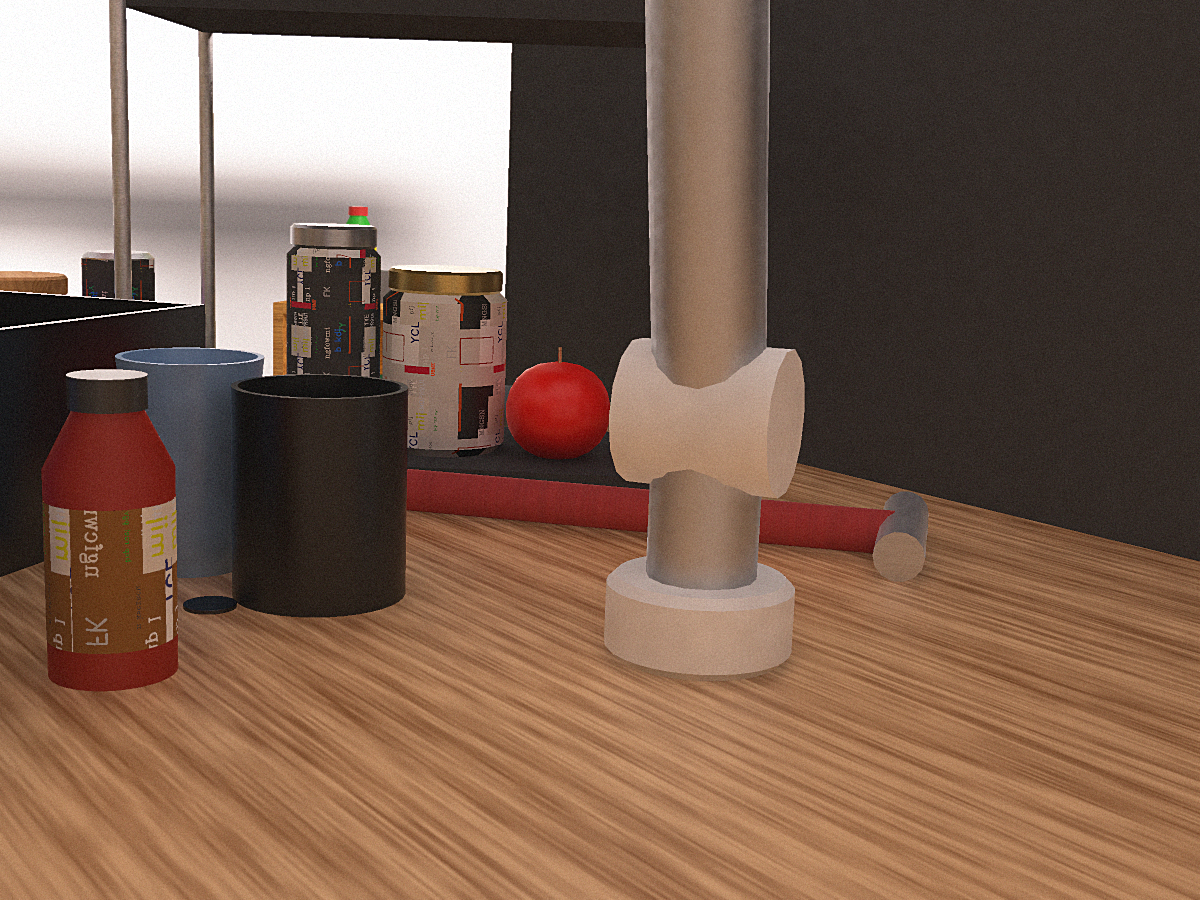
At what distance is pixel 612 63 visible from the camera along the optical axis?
1224 millimetres

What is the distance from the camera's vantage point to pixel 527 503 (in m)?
0.852

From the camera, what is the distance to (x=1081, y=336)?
88.4 cm

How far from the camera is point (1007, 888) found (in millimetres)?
430

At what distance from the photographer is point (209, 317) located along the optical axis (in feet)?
3.560

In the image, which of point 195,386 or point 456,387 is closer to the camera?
point 195,386

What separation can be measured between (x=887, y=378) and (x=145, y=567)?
591 millimetres

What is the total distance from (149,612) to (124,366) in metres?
0.179

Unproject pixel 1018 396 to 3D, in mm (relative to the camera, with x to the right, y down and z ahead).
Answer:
(265, -34, 924)

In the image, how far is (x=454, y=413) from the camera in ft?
3.134

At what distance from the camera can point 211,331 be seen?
108.8 cm

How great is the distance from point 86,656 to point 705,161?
303mm

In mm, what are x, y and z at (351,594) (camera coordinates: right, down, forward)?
(-114, 66, 669)

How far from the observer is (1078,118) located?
874 millimetres

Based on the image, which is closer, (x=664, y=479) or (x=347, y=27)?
(x=664, y=479)

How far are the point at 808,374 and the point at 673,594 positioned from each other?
0.501 m

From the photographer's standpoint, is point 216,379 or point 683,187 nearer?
point 683,187
